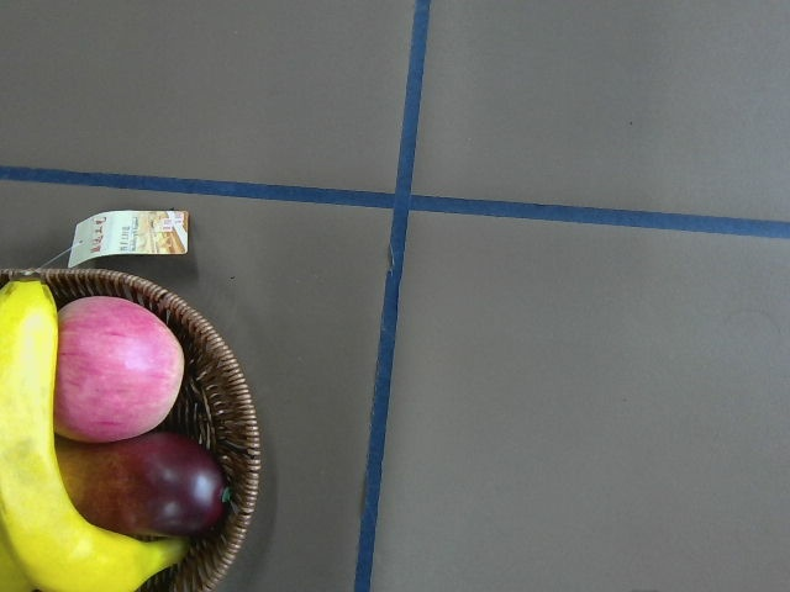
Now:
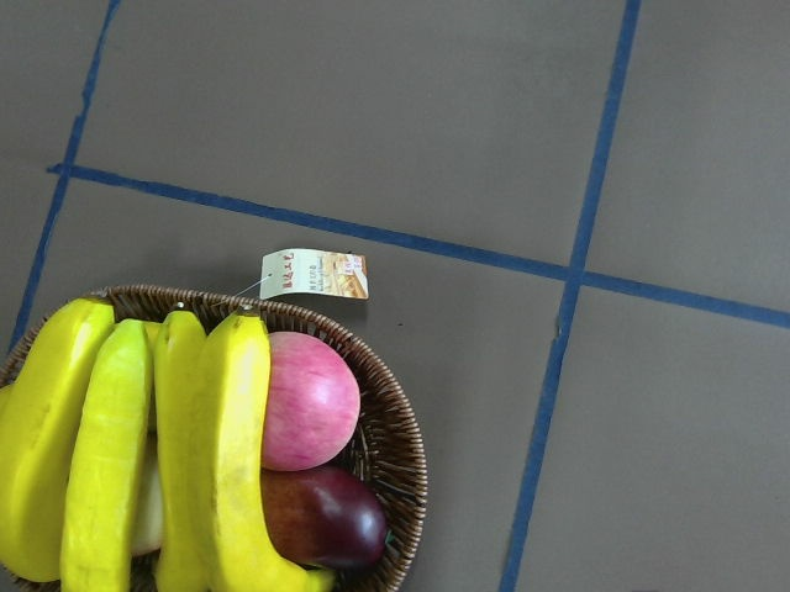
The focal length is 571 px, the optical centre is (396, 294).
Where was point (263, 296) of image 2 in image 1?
[72, 264]
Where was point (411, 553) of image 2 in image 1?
[249, 507]
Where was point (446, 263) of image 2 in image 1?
[271, 207]
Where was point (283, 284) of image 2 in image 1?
[91, 248]
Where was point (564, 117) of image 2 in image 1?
[374, 37]
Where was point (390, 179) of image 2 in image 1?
[204, 126]
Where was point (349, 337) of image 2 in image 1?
[163, 294]
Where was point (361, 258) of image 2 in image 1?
[183, 213]
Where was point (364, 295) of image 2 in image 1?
[183, 250]
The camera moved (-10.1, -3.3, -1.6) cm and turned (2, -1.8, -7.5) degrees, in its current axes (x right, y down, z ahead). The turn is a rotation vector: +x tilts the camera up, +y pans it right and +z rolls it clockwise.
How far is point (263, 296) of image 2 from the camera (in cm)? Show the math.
In image 1: (72, 264)
Lens distortion: small
Corrected for the turn = (72, 264) rotated by (-2, 1.8, 7.5) degrees = (101, 244)
Shift in x = 101 − 263 = -162 px
Pixels from centre = 101 − 396 = -295 px
Depth = (focal length × move right − pixels from centre × move ahead) ÷ shift = (571 × (-10.1) − (-295) × (-1.6)) ÷ (-162) = (-5767.1 − 472) ÷ (-162) = -6239.1 ÷ (-162) = 38.5 cm
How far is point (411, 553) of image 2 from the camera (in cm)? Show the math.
In image 1: (249, 507)
Lens distortion: small
Corrected for the turn = (249, 507) rotated by (-2, 1.8, 7.5) degrees = (238, 508)
Shift in x = 238 − 411 = -173 px
Pixels from centre = 238 − 396 = -158 px
Depth = (focal length × move right − pixels from centre × move ahead) ÷ shift = (571 × (-10.1) − (-158) × (-1.6)) ÷ (-173) = (-5767.1 − 252.8) ÷ (-173) = -6019.9 ÷ (-173) = 34.8 cm
